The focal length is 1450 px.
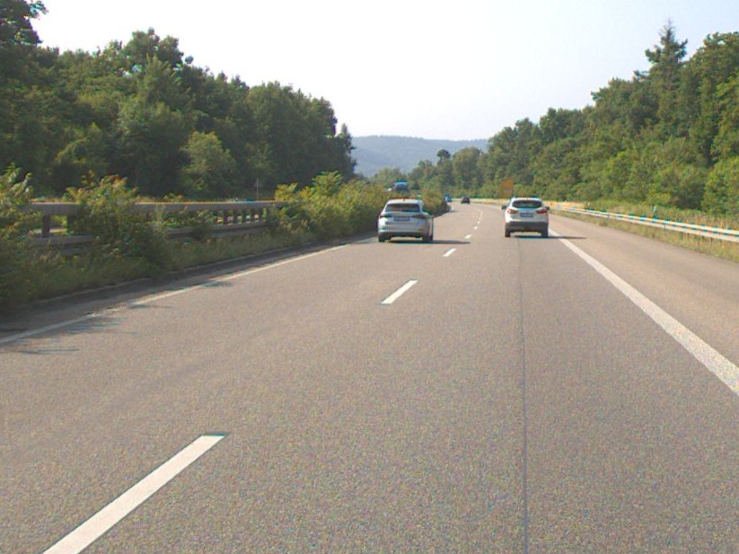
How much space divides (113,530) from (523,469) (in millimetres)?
2503

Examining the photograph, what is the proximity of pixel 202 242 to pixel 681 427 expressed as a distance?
2399 centimetres

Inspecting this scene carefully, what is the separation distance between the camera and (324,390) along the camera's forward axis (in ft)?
38.9

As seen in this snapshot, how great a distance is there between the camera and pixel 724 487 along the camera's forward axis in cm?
781

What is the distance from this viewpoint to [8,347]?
15572 mm

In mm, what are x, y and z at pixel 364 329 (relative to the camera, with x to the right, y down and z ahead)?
(-56, 596, 17690)

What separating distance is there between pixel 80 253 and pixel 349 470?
16849 mm

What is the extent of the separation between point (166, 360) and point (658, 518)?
7.83 m

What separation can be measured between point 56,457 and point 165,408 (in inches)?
79.9

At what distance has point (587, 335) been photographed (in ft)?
54.4

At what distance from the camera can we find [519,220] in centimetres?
5794

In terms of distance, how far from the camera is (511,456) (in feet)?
29.1

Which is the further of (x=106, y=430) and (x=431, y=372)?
(x=431, y=372)

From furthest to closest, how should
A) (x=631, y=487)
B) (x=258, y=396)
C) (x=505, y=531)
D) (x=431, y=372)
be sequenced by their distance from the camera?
(x=431, y=372)
(x=258, y=396)
(x=631, y=487)
(x=505, y=531)

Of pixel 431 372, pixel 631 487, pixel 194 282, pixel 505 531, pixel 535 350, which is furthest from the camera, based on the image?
pixel 194 282

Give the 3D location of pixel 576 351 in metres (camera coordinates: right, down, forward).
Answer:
(2.11, 0.73, 14.80)

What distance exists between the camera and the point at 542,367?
532 inches

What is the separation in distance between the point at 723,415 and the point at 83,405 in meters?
4.77

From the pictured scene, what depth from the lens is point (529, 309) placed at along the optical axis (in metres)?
20.4

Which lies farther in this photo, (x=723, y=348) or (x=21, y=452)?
(x=723, y=348)

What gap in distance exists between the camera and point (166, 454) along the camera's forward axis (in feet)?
29.5

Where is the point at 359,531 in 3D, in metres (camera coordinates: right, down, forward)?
(-0.04, 1.13, 6.90)

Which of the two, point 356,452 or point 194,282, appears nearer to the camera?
point 356,452
